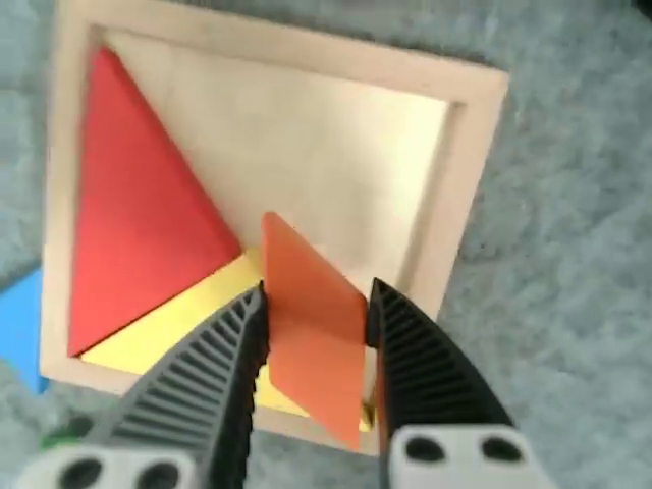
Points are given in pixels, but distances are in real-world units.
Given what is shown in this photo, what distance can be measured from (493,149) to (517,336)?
0.186 ft

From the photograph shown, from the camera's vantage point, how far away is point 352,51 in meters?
0.114

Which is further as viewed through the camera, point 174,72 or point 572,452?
point 572,452

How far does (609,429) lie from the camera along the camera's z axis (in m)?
0.146

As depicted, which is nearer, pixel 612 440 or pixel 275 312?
pixel 275 312

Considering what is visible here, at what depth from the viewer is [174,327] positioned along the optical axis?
141mm

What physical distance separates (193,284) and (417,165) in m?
0.073

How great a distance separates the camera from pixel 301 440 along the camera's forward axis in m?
0.157

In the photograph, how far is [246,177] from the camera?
0.426 ft

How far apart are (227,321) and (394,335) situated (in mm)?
38

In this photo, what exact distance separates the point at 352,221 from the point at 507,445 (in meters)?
0.071

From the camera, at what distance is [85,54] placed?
0.123 meters

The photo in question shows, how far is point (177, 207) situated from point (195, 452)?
0.073 metres

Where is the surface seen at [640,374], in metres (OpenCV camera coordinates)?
(0.098, 0.041, 0.140)

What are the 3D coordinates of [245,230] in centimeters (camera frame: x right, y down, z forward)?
(-2.0, -0.2, 13.4)

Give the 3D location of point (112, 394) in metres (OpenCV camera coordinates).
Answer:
(-0.069, 0.053, 0.159)

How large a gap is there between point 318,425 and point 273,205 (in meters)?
0.069

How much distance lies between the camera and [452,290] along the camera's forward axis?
136mm

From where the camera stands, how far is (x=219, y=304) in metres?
0.138

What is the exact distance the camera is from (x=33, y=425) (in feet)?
0.547

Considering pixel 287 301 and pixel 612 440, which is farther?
pixel 612 440
